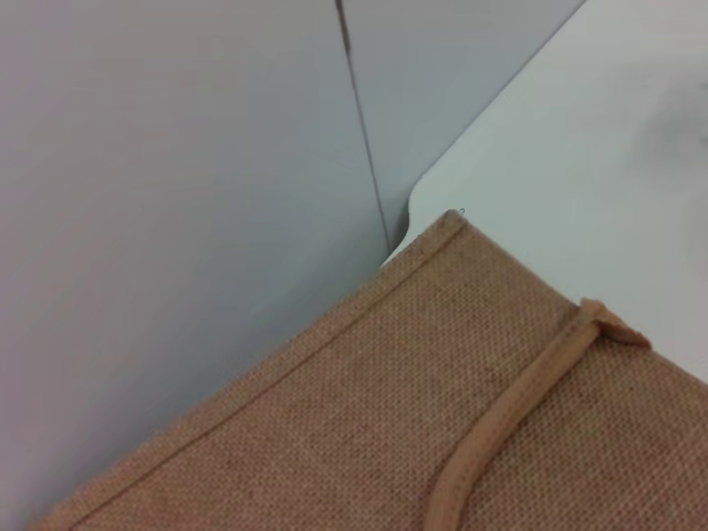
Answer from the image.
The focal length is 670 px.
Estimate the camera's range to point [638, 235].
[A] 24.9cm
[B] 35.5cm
B
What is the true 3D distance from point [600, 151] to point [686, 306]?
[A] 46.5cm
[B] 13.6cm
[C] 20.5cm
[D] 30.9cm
B
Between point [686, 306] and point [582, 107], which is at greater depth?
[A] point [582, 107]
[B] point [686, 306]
A
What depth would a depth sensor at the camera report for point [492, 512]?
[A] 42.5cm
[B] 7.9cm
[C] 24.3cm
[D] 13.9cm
C
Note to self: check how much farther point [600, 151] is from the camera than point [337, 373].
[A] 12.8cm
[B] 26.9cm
A
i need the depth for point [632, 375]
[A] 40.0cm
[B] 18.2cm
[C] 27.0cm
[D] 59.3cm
C
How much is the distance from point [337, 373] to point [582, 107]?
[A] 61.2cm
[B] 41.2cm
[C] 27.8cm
C
